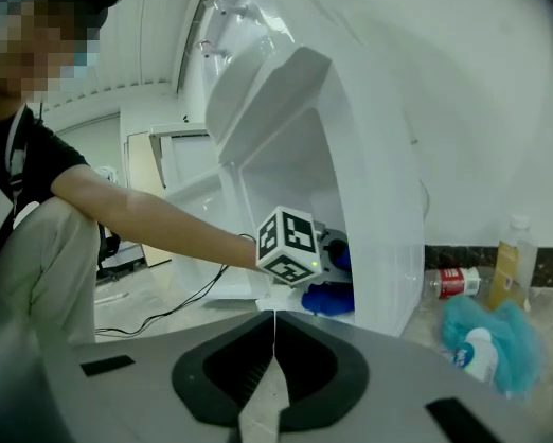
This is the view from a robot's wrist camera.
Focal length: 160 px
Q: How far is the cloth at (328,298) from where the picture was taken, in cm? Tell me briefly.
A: 24.9 centimetres.
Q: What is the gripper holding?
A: The gripper doesn't appear to be holding anything.
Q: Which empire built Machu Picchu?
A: The Inca Empire
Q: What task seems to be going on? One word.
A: Tidying
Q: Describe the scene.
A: A person in a black top and light trousers crouches on the left, reaching toward a glossy white fixture with an open compartment. A white cube with black square markers is near their hand, and something dark blue lies by the compartment. On the right, bottles and a crumpled teal item sit on the floor by the wall.
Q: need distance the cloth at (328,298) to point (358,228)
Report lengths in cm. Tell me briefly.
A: 15.9 centimetres
